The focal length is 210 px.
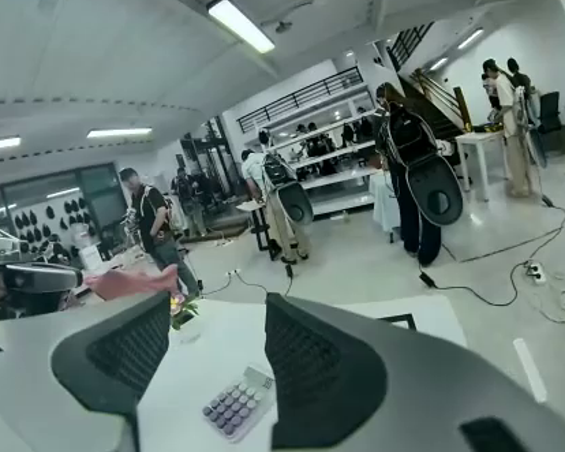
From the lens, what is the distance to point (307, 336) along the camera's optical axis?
71 millimetres

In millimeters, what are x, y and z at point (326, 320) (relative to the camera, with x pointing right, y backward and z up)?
(16, -71, -32)

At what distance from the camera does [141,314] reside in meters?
0.065

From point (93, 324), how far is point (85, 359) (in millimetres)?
14

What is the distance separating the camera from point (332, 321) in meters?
0.071

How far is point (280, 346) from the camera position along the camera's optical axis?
3.45 inches

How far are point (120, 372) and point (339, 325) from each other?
77mm

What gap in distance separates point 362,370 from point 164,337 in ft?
0.284

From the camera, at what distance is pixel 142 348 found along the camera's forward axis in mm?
65

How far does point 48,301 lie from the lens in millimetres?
158

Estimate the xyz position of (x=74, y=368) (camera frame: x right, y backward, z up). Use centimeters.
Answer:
(-5.1, -3.1, -4.1)

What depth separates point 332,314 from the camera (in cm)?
7.6

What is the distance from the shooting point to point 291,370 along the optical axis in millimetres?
79

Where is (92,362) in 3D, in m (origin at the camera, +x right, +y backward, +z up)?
(-0.051, -0.038, -0.042)

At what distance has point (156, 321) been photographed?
7.7 cm
